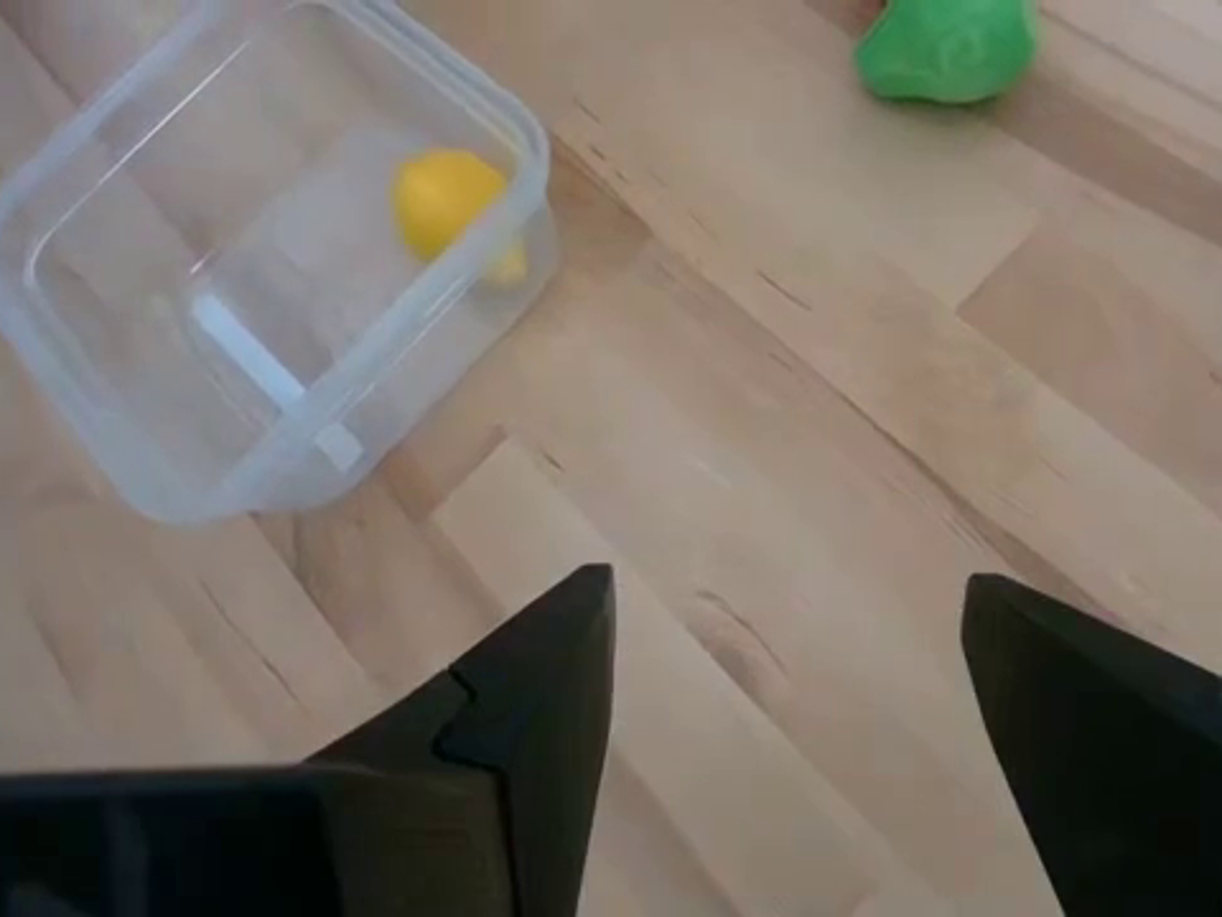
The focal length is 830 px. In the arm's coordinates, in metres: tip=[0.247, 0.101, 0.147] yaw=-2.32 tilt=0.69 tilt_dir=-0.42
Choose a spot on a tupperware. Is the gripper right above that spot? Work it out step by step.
Tupperware: at (75, 334)
Spot straight below the gripper: (870, 668)
Offset right in the image ≈ -0.272 m
Offset up in the image ≈ 0.115 m
Image right, in the arm's axes = (cos(yaw), sin(yaw)) = (cos(-2.32), sin(-2.32)) = (-0.681, -0.732)
Image up, in the arm's axes = (-sin(yaw), cos(yaw)) = (0.732, -0.681)
Move = offset right × image right + offset up × image up = -0.272 × (-0.681, -0.732) + 0.115 × (0.732, -0.681) = (0.269, 0.121) m
New position = tip + move = (0.247, 0.101) + (0.269, 0.121) = (0.516, 0.222) m
Distance to move = √(0.269² + 0.121²) = 0.295 m
Lined up (within 0.02 m)? 0.295 ≥ 0.02, so no
